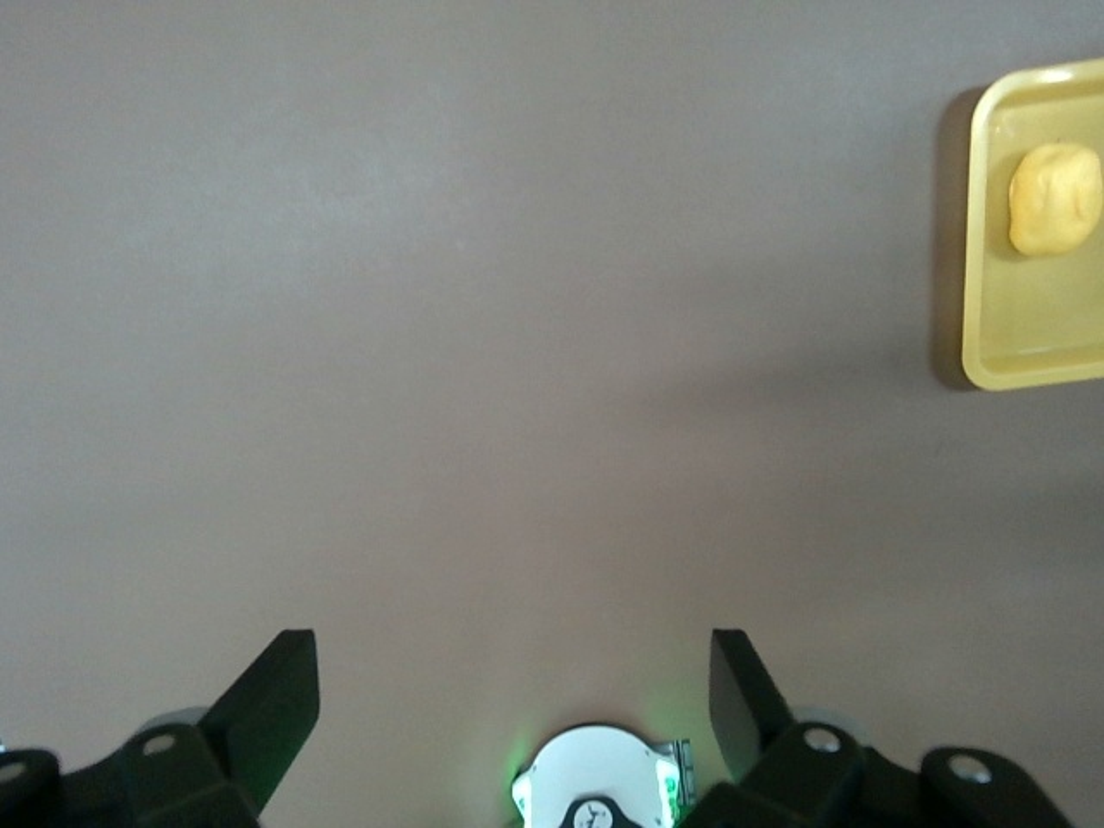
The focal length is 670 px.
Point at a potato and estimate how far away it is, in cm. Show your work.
Position in the image: (1054, 194)
Endpoints: (1056, 144), (1056, 254)
Span in pixels = 254 - 144 = 110 px
Physical span ≈ 8.9 cm
Depth = focal length * physical span / span in pixels = 670 * 8.9 / 110 = 54.2 cm
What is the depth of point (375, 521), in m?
0.667
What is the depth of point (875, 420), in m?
0.630
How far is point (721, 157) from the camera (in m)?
0.568
